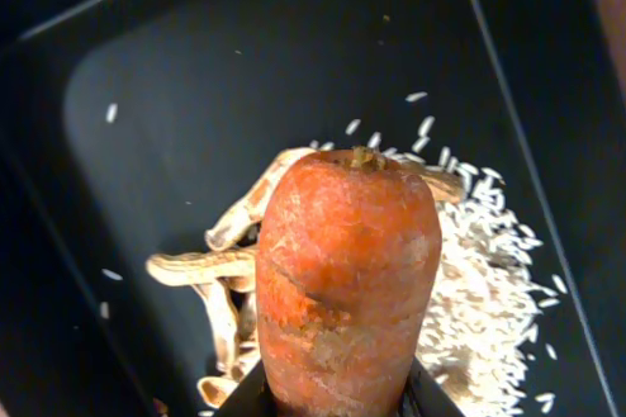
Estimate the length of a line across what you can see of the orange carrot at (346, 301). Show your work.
Real span ≈ 2.9 cm
Endpoints: (256, 301), (427, 301)
Span in pixels = 427 − 256 = 171 px
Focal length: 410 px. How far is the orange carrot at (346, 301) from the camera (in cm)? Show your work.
Depth = focal length × real span / span in pixels = 410 × 2.9 / 171 = 7.0 cm
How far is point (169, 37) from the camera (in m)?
0.137
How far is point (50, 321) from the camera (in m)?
0.138
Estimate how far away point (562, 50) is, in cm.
13.6
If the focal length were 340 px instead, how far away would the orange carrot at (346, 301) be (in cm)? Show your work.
Depth = focal length × real span / span in pixels = 340 × 2.9 / 171 = 5.8 cm
